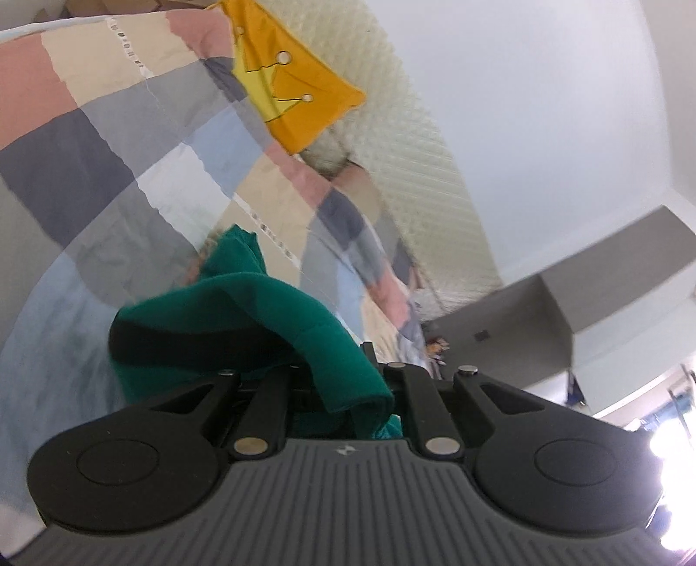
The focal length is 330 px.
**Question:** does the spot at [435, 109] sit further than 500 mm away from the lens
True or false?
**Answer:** True

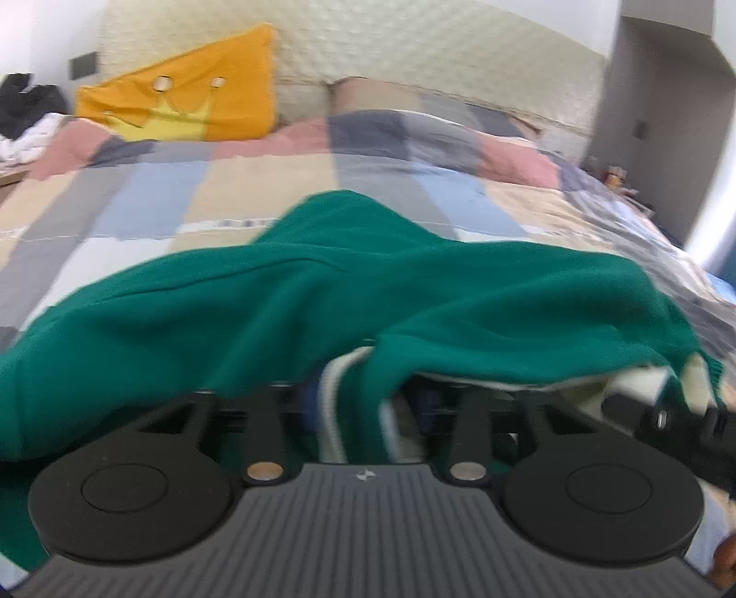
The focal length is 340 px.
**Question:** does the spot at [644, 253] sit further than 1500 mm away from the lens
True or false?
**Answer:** False

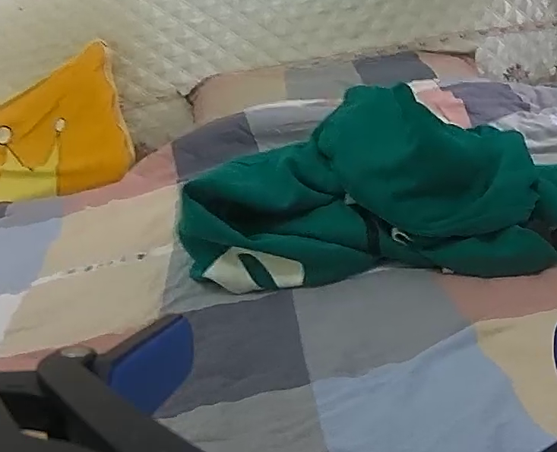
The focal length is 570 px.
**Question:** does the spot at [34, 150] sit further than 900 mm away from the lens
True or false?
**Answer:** True

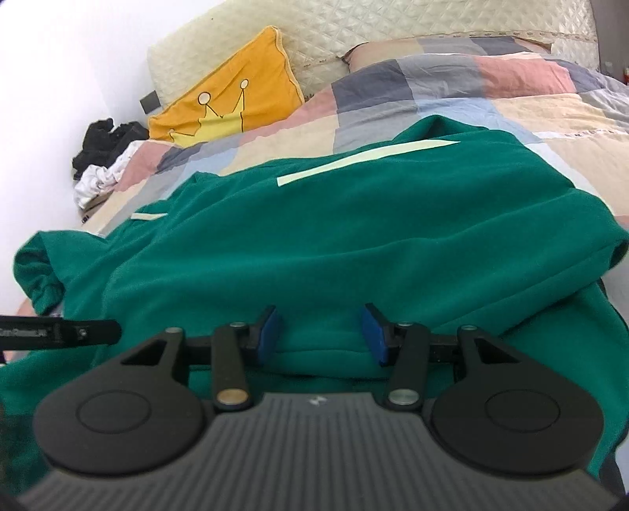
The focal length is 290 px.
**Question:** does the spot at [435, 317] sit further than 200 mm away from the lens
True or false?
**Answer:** False

